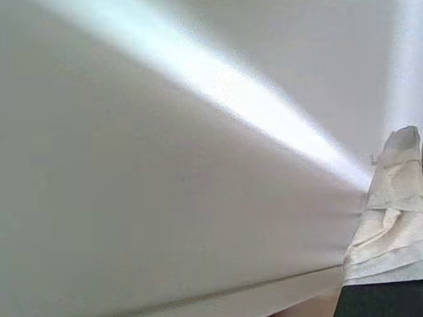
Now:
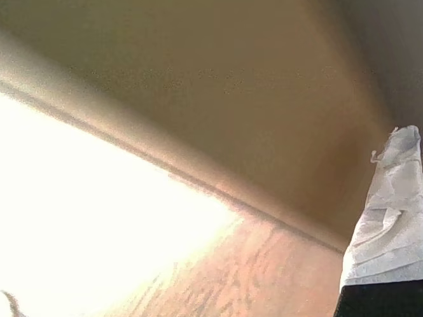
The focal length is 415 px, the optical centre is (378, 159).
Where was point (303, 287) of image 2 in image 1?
out of view
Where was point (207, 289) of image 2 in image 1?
out of view
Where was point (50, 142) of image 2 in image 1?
out of view
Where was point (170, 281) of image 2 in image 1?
out of view
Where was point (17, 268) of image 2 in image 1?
out of view
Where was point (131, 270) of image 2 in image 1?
out of view
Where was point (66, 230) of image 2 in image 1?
out of view
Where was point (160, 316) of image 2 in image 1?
out of view
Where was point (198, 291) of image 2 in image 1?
out of view
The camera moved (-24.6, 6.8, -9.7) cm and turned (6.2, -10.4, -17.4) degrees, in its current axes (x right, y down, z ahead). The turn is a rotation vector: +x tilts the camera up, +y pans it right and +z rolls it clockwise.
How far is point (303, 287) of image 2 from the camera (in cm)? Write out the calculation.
Same point in image 1: out of view, so can't triangulate
Depth ≈ 73.9 cm
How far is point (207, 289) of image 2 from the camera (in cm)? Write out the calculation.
Same point in image 1: out of view, so can't triangulate
Depth ≈ 78.6 cm
